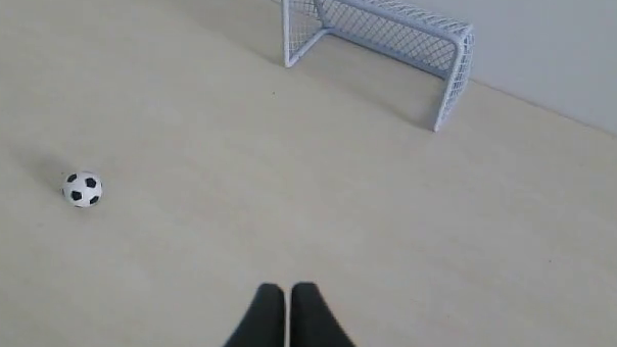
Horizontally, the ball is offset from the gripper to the left.
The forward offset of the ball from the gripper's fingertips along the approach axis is 14 inches.
